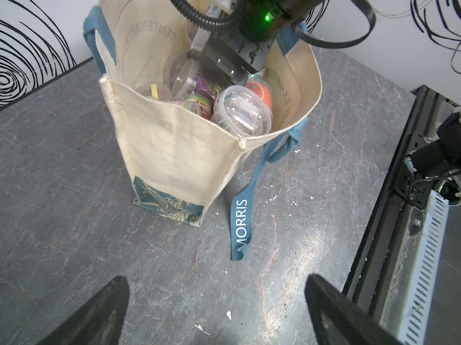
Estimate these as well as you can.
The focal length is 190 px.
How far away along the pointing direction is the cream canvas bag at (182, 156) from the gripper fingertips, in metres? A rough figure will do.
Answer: 0.12 m
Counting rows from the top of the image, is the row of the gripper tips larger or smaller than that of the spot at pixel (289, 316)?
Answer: smaller
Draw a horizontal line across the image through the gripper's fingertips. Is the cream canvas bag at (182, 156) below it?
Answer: no
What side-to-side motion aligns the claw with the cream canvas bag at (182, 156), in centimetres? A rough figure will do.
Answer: left 3 cm
